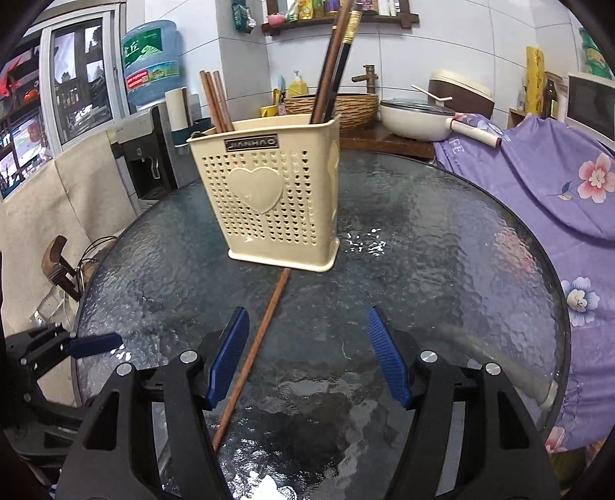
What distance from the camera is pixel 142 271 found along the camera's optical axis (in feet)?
0.941

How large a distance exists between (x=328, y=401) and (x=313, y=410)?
0.014 meters

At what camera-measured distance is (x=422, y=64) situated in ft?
2.512

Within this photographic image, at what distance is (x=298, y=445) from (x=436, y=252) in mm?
259

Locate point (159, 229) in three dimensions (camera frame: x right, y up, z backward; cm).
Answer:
(-27.4, 3.6, -37.8)

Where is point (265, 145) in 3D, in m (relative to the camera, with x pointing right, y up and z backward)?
(-0.035, 0.085, -0.181)

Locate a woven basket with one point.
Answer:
(338,106)

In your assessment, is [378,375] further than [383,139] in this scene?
No

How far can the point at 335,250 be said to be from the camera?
0.917 ft

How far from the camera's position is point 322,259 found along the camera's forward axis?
25.3 cm

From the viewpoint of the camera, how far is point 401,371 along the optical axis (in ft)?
0.229

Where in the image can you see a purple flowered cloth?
(546, 173)

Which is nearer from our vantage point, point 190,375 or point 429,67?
point 190,375

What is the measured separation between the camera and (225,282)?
0.260 metres

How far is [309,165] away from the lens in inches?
7.22

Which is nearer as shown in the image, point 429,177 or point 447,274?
point 447,274

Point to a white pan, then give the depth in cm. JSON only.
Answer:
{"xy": [415, 117], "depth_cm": 61.0}

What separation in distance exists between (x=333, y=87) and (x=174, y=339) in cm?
27.3

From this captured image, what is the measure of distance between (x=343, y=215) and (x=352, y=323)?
0.606 ft

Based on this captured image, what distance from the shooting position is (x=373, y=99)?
73.1 centimetres
